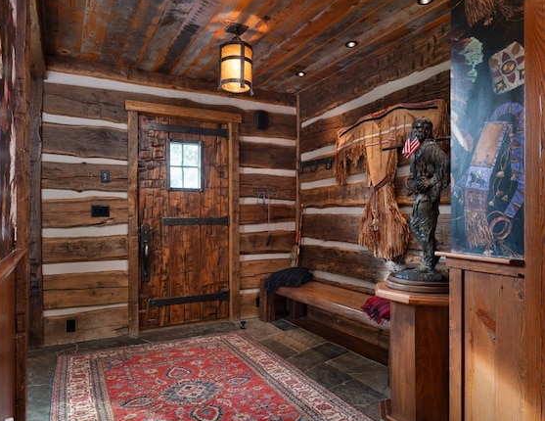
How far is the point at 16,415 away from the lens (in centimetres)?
204

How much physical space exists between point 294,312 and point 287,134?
7.22 ft

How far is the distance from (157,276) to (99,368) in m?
1.25

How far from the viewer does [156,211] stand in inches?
169

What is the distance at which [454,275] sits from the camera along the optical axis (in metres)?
1.93

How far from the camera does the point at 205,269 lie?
4.53m

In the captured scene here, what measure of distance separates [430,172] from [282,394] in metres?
1.76

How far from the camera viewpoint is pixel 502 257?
1.66 m

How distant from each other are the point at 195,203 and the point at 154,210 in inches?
17.9

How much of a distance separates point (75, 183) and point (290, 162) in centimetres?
244

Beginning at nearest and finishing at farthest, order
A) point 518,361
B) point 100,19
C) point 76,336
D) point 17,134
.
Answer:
point 518,361 → point 17,134 → point 100,19 → point 76,336

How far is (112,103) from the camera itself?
411cm

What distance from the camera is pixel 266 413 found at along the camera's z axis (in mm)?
2418

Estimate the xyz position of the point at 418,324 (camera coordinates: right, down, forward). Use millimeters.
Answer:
(818, 640, 2173)

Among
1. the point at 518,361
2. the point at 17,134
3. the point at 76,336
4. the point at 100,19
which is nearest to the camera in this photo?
the point at 518,361

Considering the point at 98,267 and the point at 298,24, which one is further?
the point at 98,267

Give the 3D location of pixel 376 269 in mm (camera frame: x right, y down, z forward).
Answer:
(979, 559, 3675)

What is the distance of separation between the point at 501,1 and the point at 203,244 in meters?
3.58

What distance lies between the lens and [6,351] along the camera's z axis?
5.58 ft

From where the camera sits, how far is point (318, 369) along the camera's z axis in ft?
10.3

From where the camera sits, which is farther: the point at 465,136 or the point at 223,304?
the point at 223,304

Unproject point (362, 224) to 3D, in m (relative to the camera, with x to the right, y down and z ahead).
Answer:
(0.87, 0.14, 3.76)
